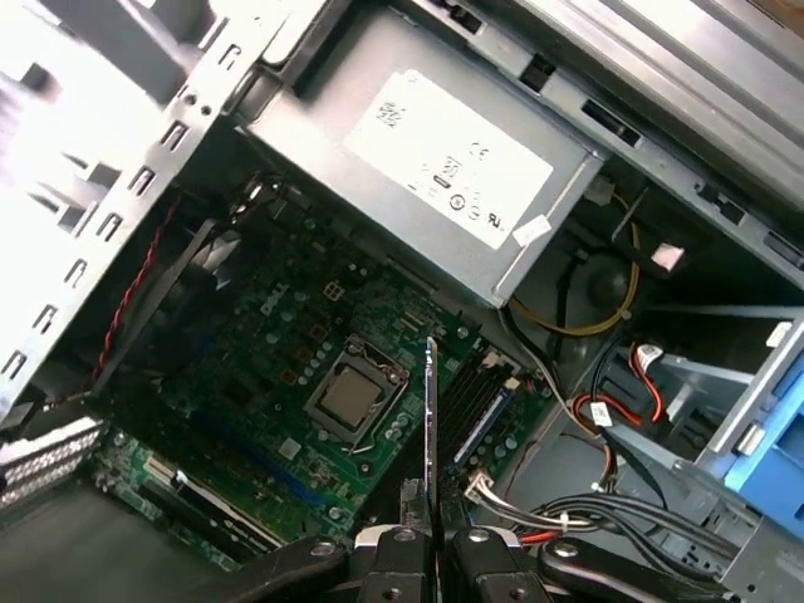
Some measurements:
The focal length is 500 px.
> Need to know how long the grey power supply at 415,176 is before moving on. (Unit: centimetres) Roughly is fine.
close to 12 centimetres
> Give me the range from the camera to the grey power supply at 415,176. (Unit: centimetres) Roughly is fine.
I'd estimate 21 centimetres.
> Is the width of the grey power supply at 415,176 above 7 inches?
No
